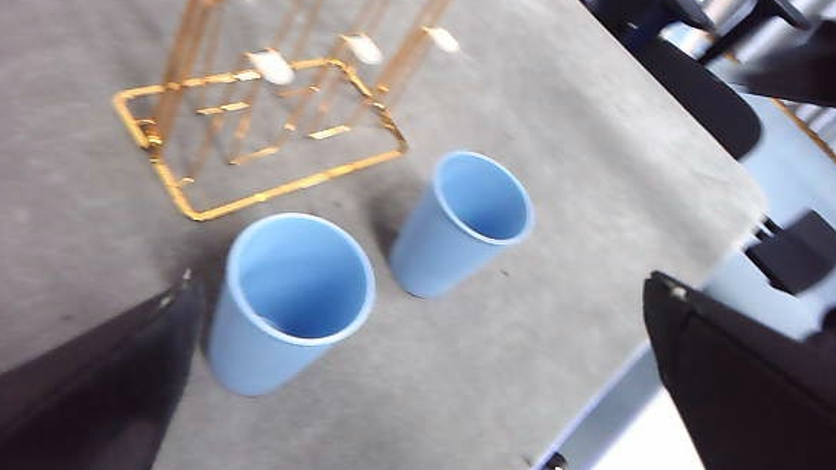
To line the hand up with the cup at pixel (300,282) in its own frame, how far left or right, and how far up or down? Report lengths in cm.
left: 8.1; down: 15.1
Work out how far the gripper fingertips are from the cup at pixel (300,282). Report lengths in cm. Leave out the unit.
31.1
